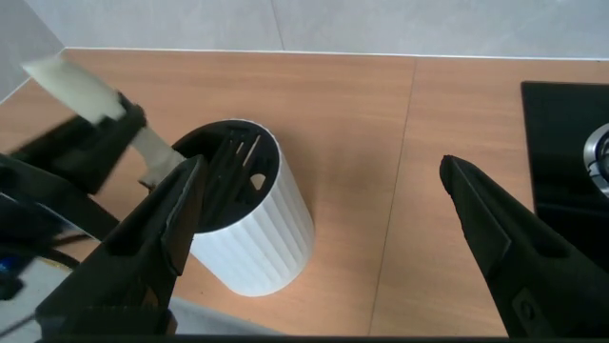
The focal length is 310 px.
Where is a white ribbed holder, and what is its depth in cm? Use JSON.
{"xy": [257, 233], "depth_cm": 32.4}
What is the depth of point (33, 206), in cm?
21.0
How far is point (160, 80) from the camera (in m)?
0.871
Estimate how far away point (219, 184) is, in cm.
32.8
